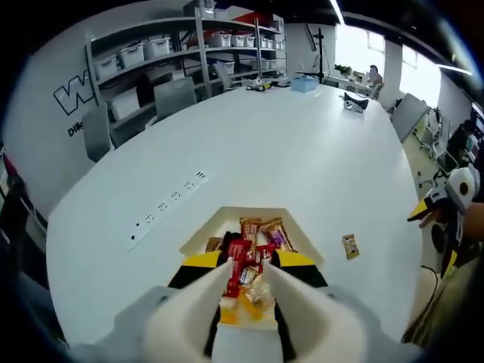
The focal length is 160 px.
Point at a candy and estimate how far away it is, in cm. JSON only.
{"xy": [273, 228], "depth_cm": 25.0}
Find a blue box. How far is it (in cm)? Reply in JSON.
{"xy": [303, 85], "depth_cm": 96.1}
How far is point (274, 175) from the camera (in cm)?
37.2
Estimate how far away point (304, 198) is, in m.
0.32
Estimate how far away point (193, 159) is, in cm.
44.6
